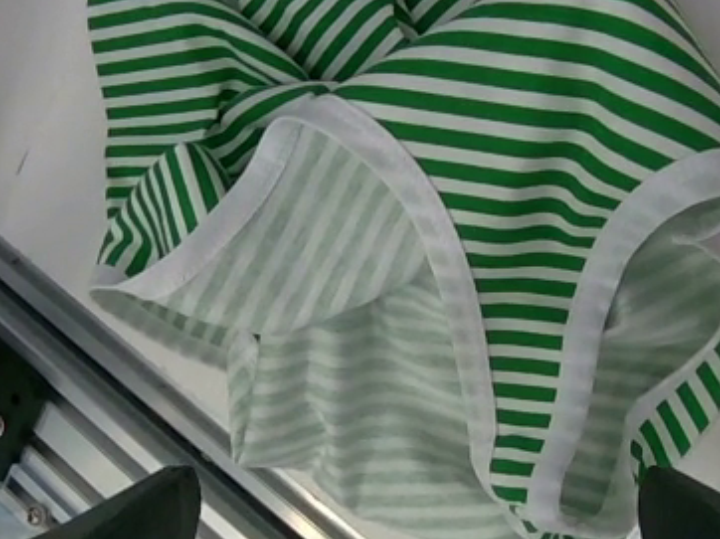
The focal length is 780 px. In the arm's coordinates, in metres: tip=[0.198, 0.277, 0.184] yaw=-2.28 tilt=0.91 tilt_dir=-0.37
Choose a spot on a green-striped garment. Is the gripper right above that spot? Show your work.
Green-striped garment: at (442, 178)
Spot straight below the gripper: (567, 431)
Offset right in the picture: about -0.033 m
Offset up in the picture: about 0.083 m
Picture right, in the arm's axes = (cos(yaw), sin(yaw)) = (cos(-2.28), sin(-2.28)) = (-0.651, -0.759)
Picture up, in the arm's axes = (-sin(yaw), cos(yaw)) = (0.759, -0.651)
Move = offset right * picture right + offset up * picture up = -0.033 * (-0.651, -0.759) + 0.083 * (0.759, -0.651) = (0.084, -0.029) m
Goal = tip + move = (0.198, 0.277) + (0.084, -0.029) = (0.282, 0.248) m
Distance to move = sqrt(0.084^2 + (-0.029)^2) = 0.089 m
Lined up (within 0.02 m)? 0.089 >= 0.02, so no
